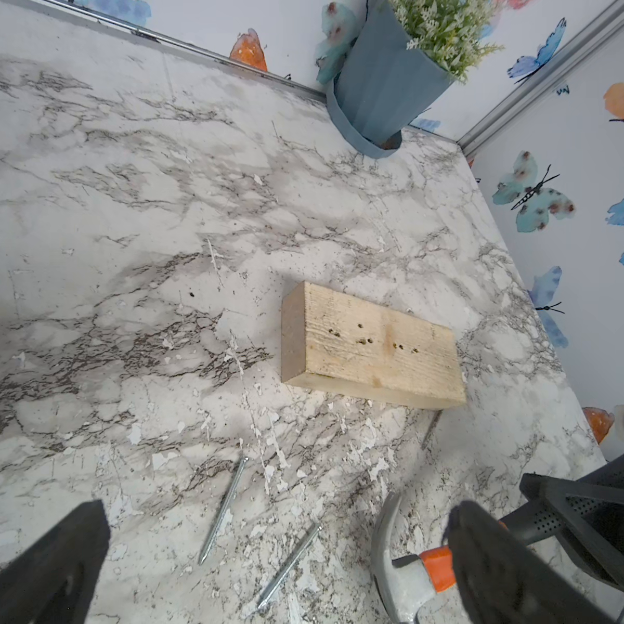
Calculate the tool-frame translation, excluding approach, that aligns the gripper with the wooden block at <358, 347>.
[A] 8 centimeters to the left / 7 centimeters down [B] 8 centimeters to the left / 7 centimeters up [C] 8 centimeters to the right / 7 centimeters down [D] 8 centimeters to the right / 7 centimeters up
[C] 8 centimeters to the right / 7 centimeters down
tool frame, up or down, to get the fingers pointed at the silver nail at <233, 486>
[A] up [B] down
[B] down
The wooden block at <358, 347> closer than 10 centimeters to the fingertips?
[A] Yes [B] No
[B] No
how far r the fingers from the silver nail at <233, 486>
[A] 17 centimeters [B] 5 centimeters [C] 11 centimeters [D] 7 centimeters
[A] 17 centimeters
